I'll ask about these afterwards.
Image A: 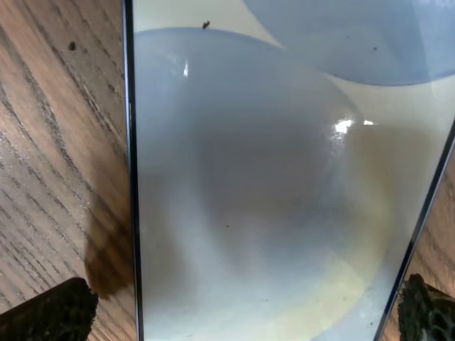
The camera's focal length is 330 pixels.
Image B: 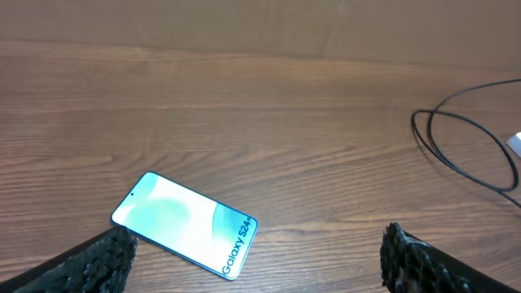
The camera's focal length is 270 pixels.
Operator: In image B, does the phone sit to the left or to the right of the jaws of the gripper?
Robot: left
